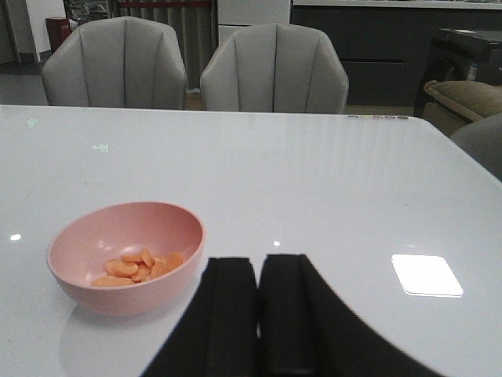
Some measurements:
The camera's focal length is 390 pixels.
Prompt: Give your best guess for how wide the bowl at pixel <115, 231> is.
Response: 12.7 cm

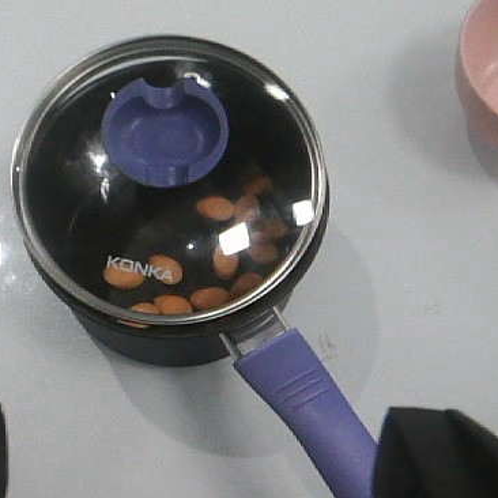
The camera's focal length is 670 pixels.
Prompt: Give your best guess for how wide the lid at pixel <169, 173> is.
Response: 17.0 cm

